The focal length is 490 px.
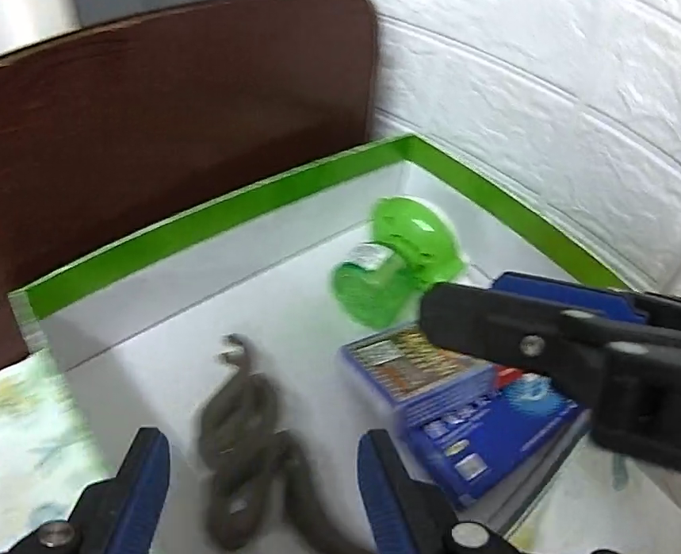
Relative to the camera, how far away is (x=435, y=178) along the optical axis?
33.0cm

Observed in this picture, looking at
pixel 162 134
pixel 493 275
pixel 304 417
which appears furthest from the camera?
pixel 493 275

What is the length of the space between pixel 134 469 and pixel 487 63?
29.3cm

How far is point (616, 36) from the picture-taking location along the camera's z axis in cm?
21.4

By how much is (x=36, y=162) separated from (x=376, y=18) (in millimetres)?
217

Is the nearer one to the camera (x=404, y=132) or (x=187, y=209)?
(x=187, y=209)

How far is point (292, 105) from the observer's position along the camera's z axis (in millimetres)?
266

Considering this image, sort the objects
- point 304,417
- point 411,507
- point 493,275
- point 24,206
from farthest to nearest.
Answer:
point 493,275 > point 304,417 > point 24,206 > point 411,507

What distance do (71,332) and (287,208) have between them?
0.139 m

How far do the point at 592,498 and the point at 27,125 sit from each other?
0.322 m

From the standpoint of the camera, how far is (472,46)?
279 millimetres

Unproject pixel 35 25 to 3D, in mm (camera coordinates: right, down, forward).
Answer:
(-131, -118, 166)

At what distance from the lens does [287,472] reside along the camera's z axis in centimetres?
18.1

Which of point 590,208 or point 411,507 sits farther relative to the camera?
point 590,208

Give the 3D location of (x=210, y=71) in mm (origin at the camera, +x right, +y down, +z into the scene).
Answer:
(-59, -99, 212)

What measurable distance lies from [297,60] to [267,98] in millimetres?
28

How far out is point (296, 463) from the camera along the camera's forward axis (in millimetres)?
181

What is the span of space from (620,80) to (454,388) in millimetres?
194

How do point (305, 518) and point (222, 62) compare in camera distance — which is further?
point (222, 62)

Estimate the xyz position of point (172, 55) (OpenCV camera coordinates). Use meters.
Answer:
(-0.071, -0.101, 0.192)

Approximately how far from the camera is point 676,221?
0.236 meters

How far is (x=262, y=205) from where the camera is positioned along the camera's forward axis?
0.265 m

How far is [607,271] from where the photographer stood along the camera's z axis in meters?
0.256
